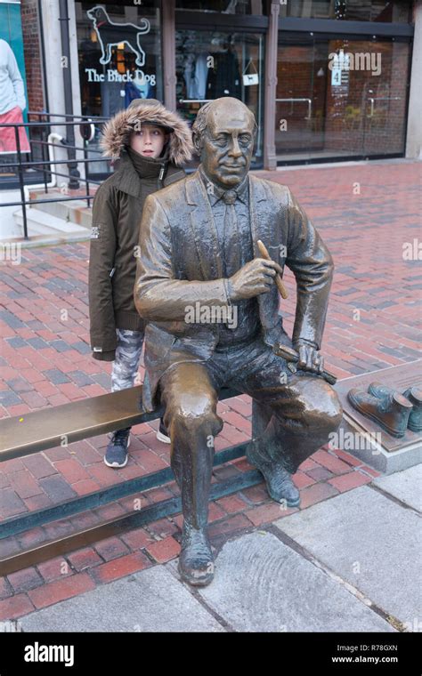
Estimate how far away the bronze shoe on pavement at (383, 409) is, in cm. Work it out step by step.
Edge pixels: (350, 390), (406, 429)
Real size ~ 37.3 cm
Size in the image = sqrt((406 - 350)**2 + (429 - 390)**2) = 68 px
Focal length ~ 710 px
Depth = focal length * real size / size in the image = 710 * 37.3 / 68 = 389.5 cm
